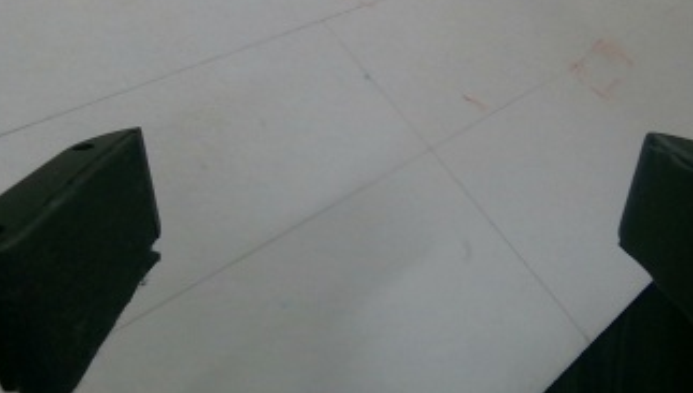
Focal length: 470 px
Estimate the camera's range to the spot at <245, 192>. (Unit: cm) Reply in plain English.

Estimated at 19.3 cm.

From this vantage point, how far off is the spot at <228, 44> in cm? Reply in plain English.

Around 22.8 cm.

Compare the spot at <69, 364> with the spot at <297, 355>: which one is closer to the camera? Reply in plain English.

Going with the spot at <69, 364>.

